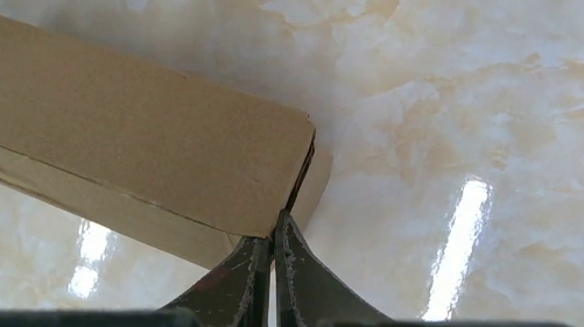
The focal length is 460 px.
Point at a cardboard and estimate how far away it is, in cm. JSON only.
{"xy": [188, 164], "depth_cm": 13.6}
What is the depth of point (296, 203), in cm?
16.2
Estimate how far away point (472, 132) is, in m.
0.23
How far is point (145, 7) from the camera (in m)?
0.25
